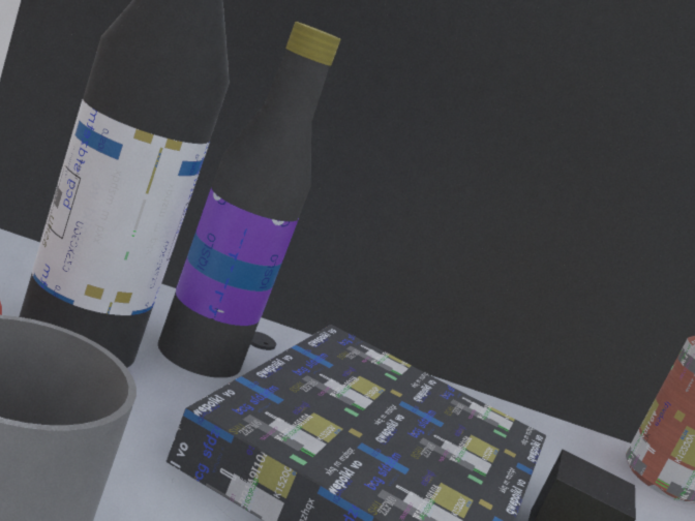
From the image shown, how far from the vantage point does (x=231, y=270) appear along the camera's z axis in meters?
0.54

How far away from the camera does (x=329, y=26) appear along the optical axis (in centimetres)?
91.4

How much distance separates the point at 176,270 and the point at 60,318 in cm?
49.3

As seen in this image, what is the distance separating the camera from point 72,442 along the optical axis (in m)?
0.28

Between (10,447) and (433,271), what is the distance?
762mm

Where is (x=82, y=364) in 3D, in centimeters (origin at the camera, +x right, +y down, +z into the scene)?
(-10.6, 4.2, 34.1)

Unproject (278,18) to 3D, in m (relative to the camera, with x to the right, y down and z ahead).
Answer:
(-0.073, -0.258, 0.909)

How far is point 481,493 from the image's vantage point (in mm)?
477

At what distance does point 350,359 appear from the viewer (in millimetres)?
588

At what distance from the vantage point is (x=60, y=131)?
3.059 ft

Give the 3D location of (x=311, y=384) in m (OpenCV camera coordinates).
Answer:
(-0.022, 0.076, 0.527)

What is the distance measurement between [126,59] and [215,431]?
0.664 ft

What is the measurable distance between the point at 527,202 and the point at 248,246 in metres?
0.53

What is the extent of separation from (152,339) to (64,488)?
0.975 feet

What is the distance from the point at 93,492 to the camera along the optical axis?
11.99 inches

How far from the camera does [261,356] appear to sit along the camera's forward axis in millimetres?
625

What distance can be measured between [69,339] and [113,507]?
10.4 centimetres

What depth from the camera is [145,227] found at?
0.49 m
